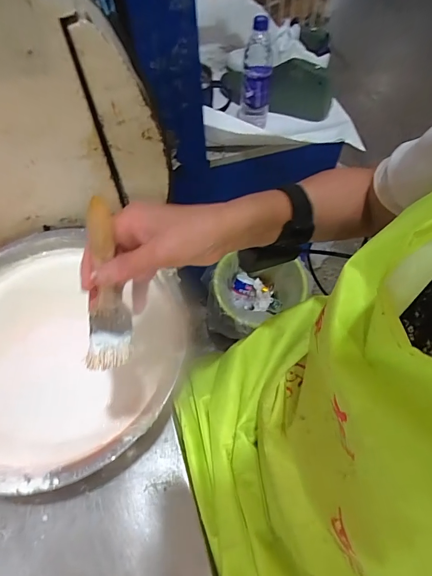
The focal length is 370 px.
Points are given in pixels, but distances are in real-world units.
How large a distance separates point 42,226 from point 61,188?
77mm

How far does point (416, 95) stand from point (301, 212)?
1.530 m

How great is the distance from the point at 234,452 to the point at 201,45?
3.407 feet

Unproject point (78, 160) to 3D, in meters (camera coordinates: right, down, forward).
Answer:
(-0.179, -0.166, 0.480)

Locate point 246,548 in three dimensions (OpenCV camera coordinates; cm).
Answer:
(3.3, 27.6, 39.2)

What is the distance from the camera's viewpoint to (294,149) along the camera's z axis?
847 mm

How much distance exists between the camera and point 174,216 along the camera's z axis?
0.307 m

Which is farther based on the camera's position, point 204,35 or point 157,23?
point 204,35

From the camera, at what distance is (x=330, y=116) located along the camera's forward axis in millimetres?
846

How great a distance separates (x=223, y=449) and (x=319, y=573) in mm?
148

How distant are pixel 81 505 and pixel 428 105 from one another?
6.006ft

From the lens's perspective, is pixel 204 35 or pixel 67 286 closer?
pixel 67 286

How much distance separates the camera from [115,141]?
1.556 feet

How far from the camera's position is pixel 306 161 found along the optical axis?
91.0 cm

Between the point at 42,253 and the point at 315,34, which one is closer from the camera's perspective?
the point at 42,253

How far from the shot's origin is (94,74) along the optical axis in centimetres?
39.6

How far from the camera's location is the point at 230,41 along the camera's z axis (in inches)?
41.52

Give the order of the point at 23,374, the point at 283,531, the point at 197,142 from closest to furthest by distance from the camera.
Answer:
the point at 283,531, the point at 23,374, the point at 197,142

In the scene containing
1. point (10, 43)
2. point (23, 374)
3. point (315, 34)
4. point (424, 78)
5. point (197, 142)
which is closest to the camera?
point (10, 43)

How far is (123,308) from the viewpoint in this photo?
0.320 m

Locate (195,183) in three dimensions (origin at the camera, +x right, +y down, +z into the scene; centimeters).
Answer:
(-4.6, -23.8, 83.9)

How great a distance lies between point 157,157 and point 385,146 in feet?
4.732

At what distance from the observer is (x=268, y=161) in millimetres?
865
